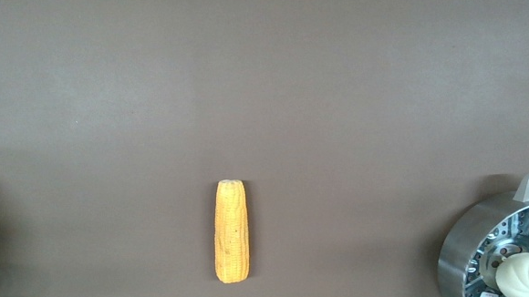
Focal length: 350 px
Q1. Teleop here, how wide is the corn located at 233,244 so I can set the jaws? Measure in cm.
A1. 4.6 cm

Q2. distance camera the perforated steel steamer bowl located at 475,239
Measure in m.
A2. 0.479 m

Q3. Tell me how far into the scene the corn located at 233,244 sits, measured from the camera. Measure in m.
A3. 0.511 m

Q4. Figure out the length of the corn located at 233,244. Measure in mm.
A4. 151 mm

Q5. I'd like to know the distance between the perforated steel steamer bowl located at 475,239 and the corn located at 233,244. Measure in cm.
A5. 33.6 cm

